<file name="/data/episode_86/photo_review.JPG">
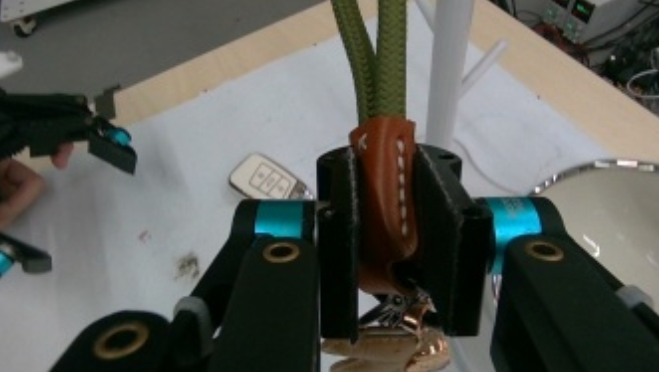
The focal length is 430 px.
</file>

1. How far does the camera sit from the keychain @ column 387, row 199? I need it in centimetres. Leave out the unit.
9.4
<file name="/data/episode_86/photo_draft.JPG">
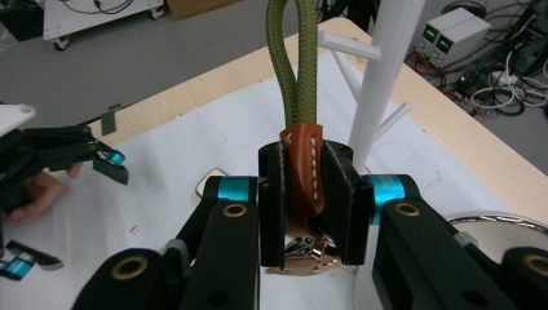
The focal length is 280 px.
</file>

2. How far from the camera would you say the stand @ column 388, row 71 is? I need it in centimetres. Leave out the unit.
16.5
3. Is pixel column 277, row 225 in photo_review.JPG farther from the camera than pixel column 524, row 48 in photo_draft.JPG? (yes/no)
no
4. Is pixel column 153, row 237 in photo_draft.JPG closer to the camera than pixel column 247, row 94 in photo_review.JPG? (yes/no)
yes
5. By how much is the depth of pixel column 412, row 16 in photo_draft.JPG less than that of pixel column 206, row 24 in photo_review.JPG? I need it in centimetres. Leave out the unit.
137.8
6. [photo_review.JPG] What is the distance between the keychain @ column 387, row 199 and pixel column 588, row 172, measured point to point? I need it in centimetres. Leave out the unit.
18.5
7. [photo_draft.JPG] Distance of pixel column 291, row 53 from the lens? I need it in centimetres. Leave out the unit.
47.1
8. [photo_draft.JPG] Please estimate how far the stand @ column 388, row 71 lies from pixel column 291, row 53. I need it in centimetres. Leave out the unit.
33.1
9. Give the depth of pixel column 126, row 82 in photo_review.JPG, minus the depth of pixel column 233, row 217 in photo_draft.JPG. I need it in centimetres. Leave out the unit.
133.1
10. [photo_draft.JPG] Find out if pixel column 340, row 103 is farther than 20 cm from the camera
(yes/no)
yes
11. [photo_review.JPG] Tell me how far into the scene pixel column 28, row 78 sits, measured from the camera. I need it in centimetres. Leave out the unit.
146.5
